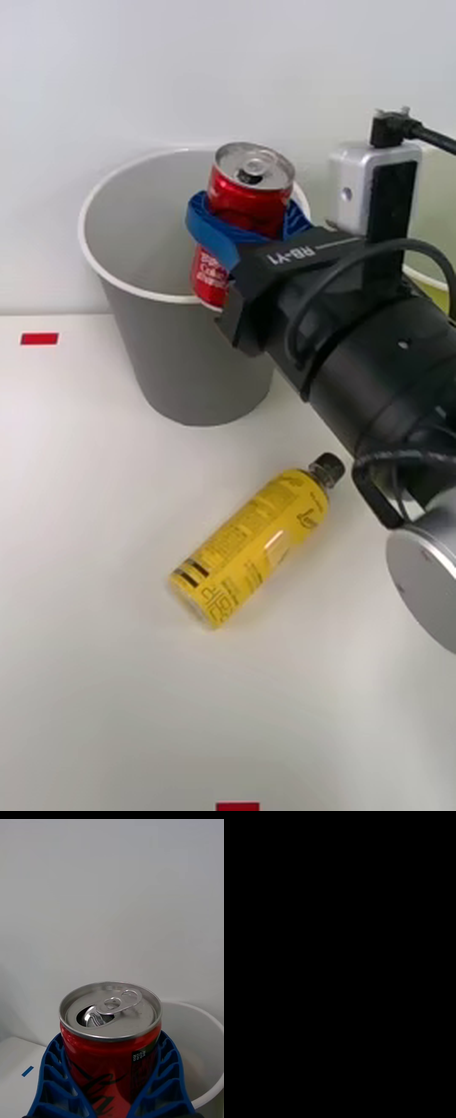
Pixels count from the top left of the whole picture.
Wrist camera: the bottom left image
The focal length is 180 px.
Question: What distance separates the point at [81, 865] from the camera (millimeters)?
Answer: 325 millimeters

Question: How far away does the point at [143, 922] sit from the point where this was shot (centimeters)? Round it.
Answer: 31 centimeters

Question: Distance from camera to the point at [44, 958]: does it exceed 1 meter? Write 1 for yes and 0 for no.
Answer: 0

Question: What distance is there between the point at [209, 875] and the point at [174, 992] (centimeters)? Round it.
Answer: 19 centimeters

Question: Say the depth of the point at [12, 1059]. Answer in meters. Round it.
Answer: 0.65 meters

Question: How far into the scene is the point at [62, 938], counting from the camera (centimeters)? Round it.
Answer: 42 centimeters

